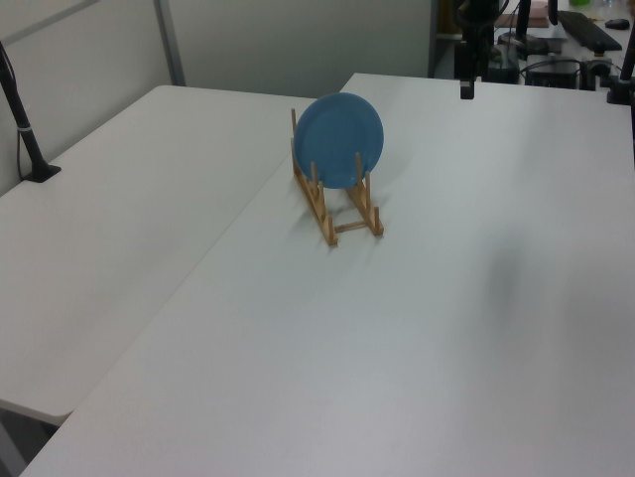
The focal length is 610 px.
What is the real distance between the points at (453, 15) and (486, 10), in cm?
5.3
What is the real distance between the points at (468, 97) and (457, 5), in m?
0.15
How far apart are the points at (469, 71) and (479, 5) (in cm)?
9.7
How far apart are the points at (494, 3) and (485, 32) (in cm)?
6.3
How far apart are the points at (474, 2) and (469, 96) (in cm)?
14.8
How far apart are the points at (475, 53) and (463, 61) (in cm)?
4.4
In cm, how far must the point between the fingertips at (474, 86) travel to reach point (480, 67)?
4.7
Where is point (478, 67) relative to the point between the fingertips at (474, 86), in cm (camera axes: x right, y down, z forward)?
1.2, -4.0, 2.1
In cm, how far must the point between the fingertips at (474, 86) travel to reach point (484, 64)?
5.0
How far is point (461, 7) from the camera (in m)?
0.94
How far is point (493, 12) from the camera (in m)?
0.94
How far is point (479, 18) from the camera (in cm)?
93.8
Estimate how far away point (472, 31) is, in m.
0.95
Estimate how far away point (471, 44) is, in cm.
93.7
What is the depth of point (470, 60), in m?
0.95
